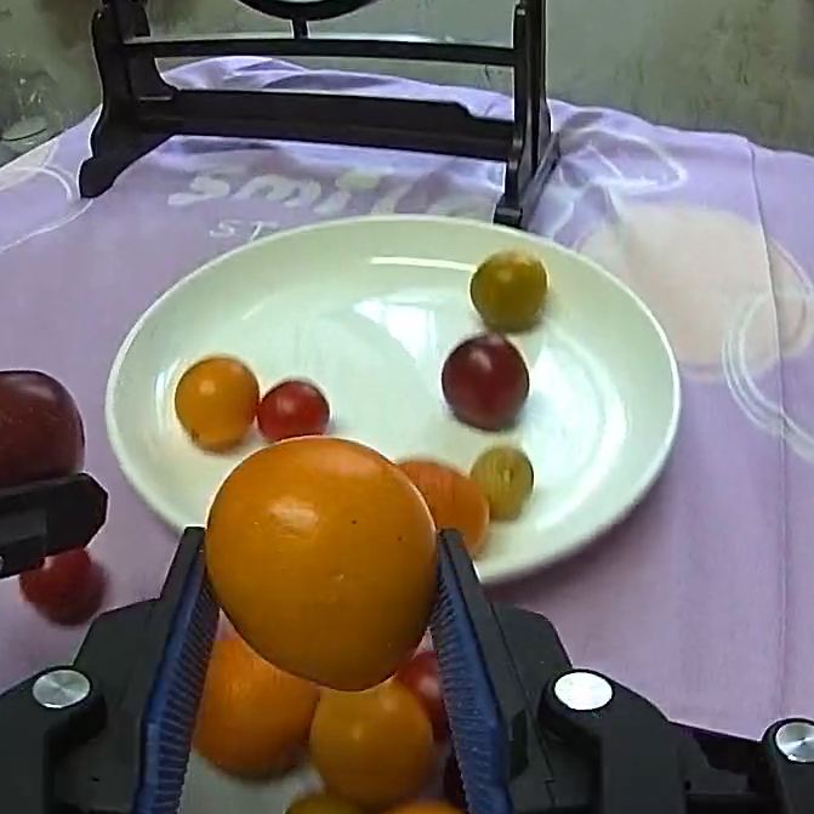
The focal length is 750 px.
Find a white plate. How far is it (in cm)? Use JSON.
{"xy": [357, 308], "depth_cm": 40.6}
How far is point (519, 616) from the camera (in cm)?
9.1
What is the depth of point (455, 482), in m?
0.258
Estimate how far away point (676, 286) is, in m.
0.395
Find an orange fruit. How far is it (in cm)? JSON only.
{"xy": [317, 528], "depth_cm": 10.1}
